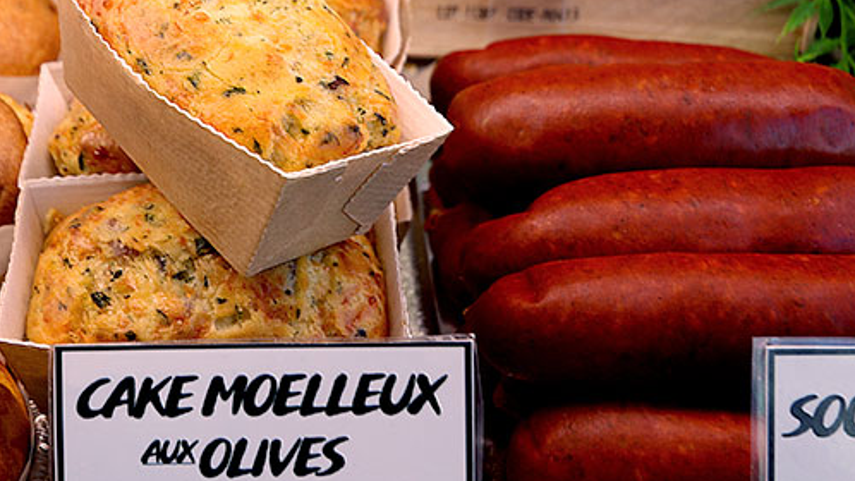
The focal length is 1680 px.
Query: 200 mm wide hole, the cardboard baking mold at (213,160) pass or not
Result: yes
